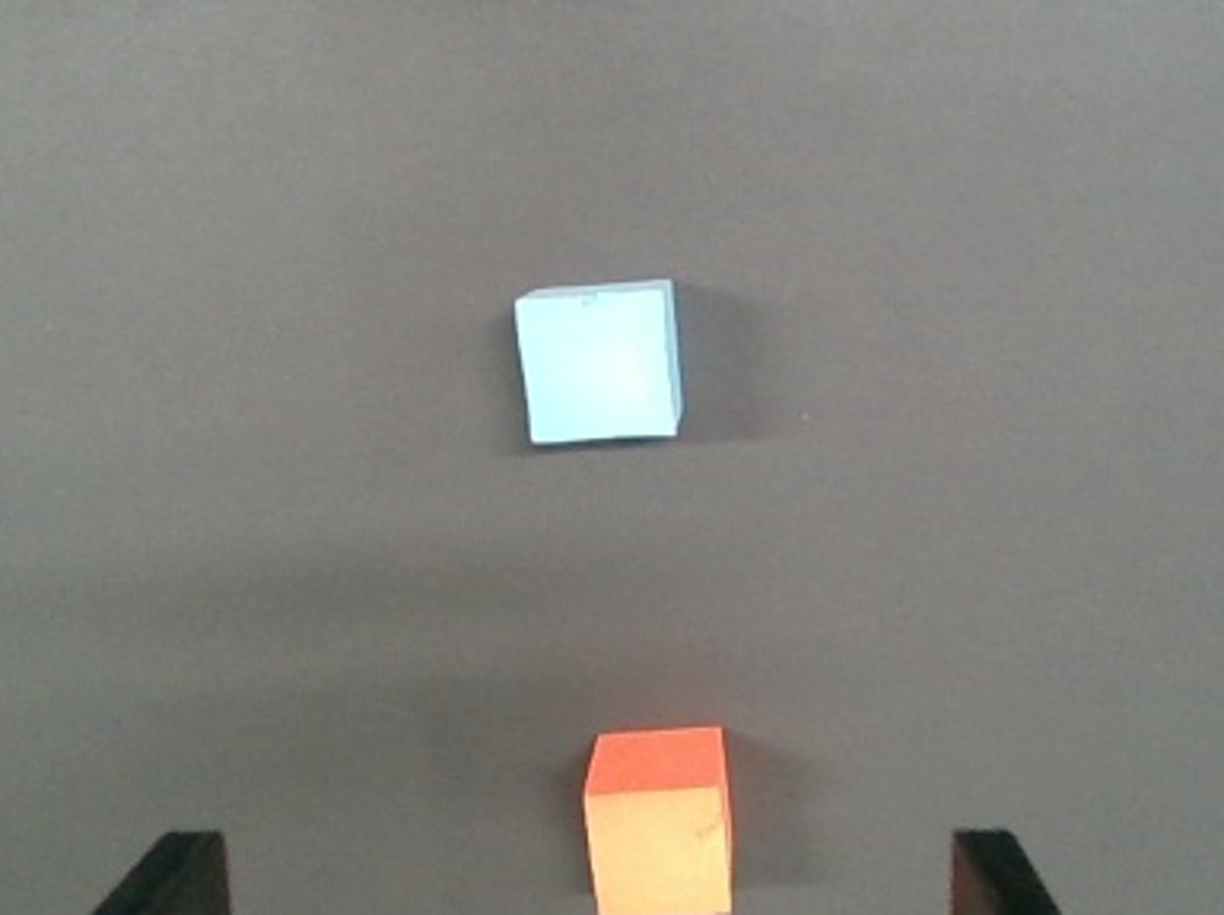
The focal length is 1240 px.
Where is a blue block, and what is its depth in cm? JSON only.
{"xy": [599, 357], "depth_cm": 49.2}
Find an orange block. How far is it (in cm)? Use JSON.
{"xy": [656, 792], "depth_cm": 54.4}
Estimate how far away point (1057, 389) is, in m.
0.55
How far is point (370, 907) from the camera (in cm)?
62.5
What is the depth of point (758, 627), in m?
0.58
